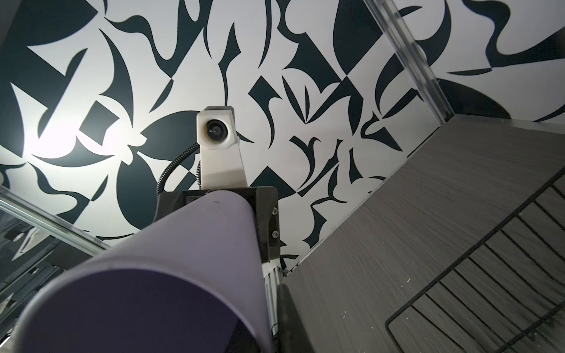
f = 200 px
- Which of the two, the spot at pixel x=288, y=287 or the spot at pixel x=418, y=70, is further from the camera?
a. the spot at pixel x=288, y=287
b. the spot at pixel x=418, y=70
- a. the spot at pixel x=288, y=287
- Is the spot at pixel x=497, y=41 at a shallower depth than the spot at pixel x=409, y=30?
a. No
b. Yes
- b. Yes
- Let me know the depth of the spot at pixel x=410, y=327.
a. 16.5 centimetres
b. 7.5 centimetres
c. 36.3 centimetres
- c. 36.3 centimetres
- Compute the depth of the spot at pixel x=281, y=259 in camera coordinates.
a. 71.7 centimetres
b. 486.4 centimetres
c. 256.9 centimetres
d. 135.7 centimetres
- a. 71.7 centimetres
